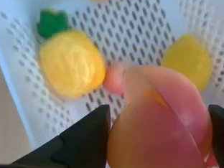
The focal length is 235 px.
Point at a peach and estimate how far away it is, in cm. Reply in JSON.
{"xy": [162, 129], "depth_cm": 8.3}
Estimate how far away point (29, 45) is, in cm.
17.2
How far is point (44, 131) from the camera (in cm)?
14.6
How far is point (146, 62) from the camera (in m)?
0.225
